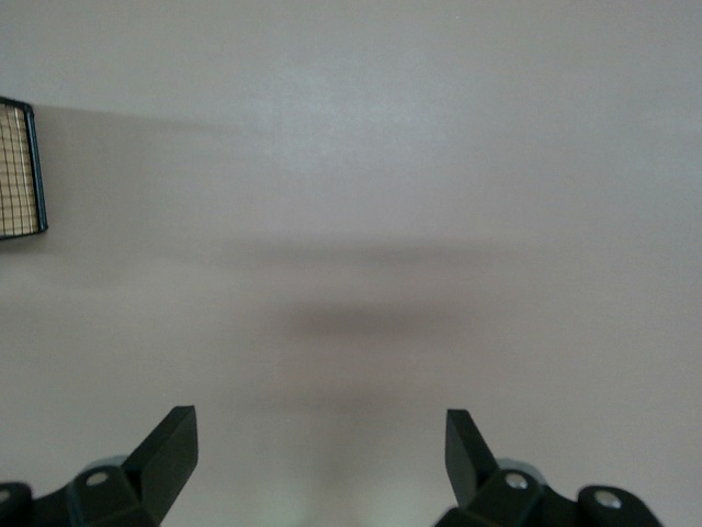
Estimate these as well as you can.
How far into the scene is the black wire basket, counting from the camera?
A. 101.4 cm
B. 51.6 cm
B
